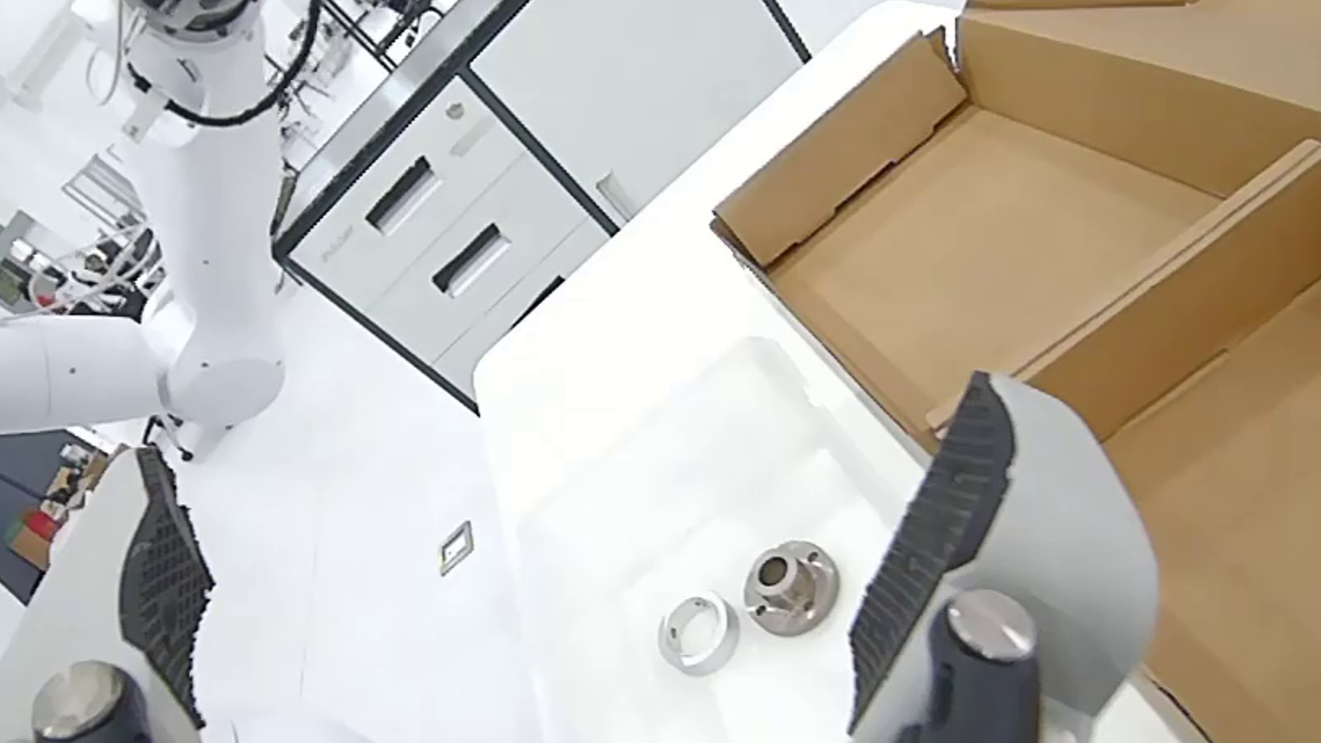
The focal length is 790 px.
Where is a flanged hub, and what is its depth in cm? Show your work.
Location: (791, 588)
Edge pixels: (756, 623), (825, 554)
Size in pixels = sqrt((825 - 756)^2 + (623 - 554)^2) = 98 px
Actual size ≈ 5.5 cm
Depth = focal length * actual size / size in pixels = 790 * 5.5 / 98 = 44.3 cm
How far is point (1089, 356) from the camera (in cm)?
34.5
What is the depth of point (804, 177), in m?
0.609
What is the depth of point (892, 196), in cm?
58.8
